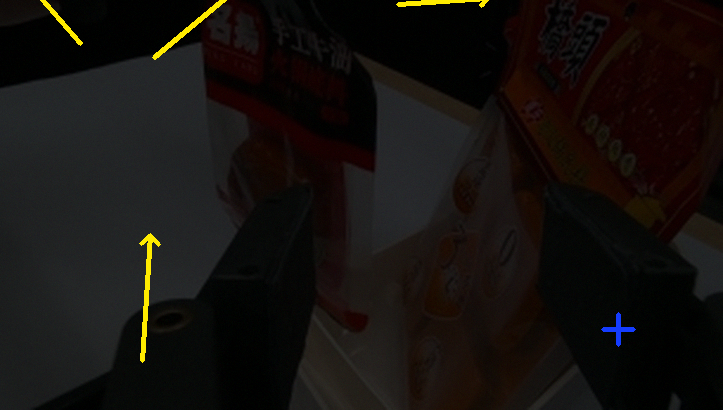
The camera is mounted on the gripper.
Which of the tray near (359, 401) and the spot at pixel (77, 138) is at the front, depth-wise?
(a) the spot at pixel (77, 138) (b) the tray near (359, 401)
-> (b)
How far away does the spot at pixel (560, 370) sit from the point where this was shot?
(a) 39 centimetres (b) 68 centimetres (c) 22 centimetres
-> (c)
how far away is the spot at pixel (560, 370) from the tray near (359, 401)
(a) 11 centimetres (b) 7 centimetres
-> (a)
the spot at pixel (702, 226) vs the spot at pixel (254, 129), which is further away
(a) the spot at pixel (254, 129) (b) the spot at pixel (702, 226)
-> (b)
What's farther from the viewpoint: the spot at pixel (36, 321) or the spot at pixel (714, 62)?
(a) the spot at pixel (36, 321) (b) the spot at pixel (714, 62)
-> (a)
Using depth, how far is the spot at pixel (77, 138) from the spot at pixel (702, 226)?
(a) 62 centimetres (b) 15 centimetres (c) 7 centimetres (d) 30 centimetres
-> (a)
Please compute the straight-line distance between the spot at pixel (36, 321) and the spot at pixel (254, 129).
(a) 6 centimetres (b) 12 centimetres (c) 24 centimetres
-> (c)
